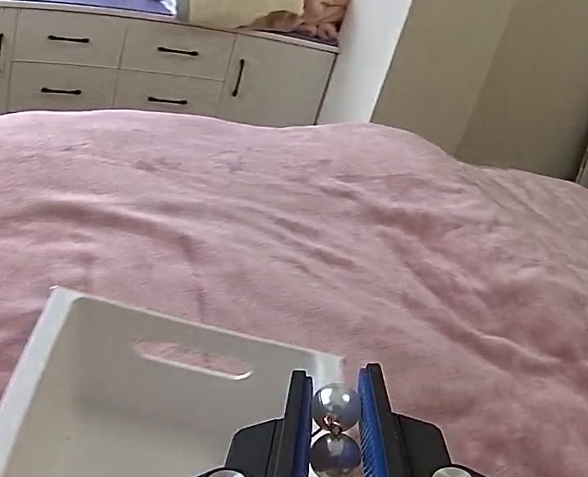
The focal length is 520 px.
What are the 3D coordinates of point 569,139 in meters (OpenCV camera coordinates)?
(1.215, -0.453, 2.030)

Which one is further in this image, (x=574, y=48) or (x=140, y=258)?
(x=574, y=48)

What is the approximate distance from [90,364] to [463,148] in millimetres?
1758

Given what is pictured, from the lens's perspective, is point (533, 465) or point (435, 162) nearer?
point (533, 465)

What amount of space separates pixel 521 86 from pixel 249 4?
1.060 meters

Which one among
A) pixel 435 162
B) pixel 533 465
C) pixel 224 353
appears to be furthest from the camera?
pixel 435 162

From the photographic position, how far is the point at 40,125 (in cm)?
62.4

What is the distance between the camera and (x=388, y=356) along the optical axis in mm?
471

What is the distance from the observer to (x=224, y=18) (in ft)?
4.914

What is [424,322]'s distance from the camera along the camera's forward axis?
0.537 meters

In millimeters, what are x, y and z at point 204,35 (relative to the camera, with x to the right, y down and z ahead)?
(-289, -646, 1537)

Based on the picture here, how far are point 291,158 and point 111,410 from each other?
49.4 centimetres

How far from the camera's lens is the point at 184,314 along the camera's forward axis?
1.465 ft

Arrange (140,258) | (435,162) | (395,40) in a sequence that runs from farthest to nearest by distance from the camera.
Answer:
1. (395,40)
2. (435,162)
3. (140,258)

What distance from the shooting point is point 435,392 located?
17.67 inches

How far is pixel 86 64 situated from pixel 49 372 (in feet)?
4.727

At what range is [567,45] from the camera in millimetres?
1745

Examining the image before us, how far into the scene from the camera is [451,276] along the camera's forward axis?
0.606 meters

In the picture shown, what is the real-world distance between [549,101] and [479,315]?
168.4cm

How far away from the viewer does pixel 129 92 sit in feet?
5.096

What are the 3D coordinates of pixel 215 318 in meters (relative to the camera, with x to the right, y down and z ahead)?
(-0.070, 0.071, 0.455)

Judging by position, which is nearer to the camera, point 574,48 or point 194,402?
point 194,402

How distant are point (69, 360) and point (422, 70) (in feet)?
4.707
